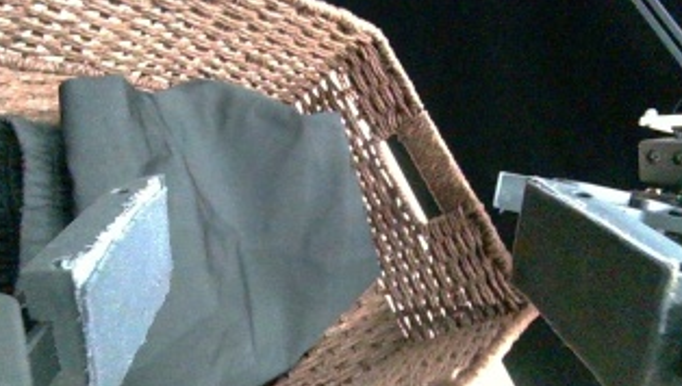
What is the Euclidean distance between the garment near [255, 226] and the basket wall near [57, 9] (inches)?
6.6 inches
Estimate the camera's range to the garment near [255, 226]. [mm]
305 millimeters
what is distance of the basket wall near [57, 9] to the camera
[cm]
23.4 centimeters
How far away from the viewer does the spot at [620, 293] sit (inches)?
3.0 inches
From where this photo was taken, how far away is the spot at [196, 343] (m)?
0.208 meters
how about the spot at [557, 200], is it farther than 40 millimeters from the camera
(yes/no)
Yes
